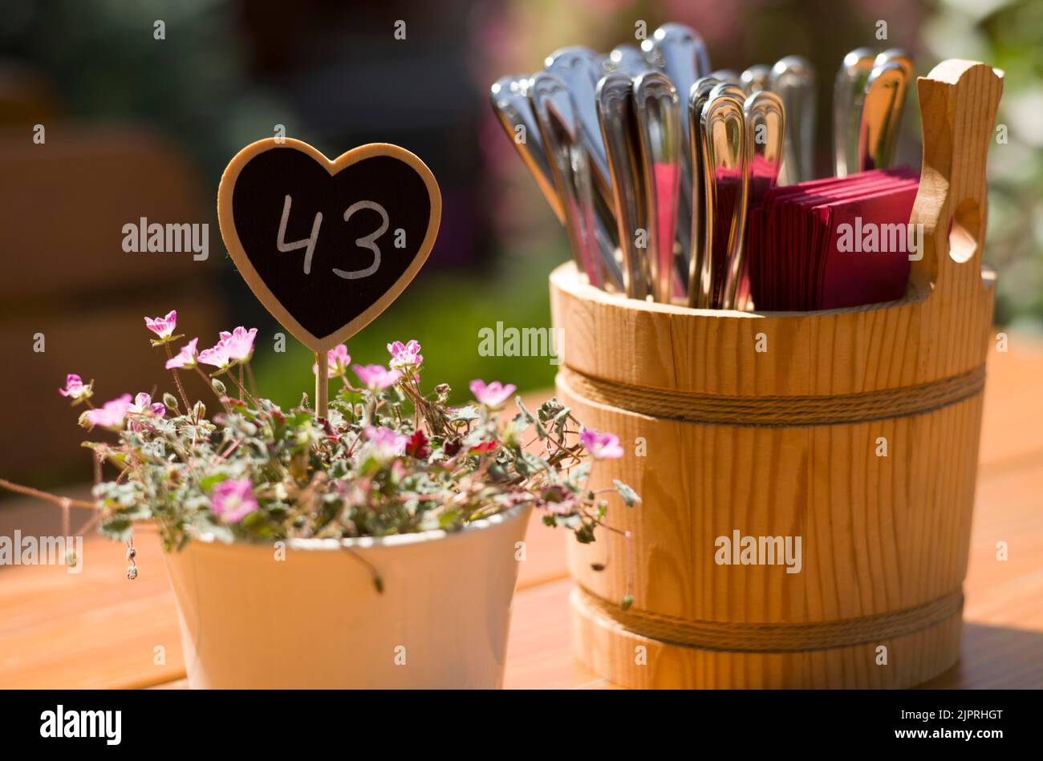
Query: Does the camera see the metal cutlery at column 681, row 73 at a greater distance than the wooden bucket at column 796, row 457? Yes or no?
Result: yes
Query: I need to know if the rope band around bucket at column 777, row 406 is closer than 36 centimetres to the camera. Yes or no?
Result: no
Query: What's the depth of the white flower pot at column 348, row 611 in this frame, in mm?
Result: 546 millimetres
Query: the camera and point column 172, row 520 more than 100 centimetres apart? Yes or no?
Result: no
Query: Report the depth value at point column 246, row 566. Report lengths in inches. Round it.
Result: 21 inches
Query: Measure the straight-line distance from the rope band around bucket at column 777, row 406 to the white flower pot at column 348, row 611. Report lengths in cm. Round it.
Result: 16 centimetres
